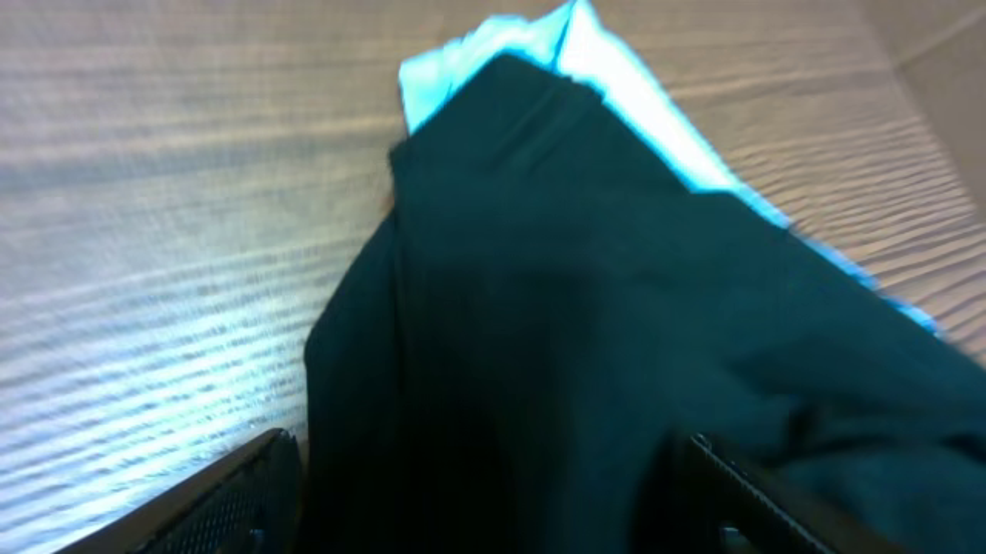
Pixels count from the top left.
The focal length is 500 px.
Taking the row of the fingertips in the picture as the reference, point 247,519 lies below it.
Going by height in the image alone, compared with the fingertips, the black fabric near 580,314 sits higher.
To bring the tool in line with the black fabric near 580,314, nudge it right.
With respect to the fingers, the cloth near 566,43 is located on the right.
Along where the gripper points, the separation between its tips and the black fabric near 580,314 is 32 millimetres.
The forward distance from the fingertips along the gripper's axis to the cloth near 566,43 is 111 millimetres.
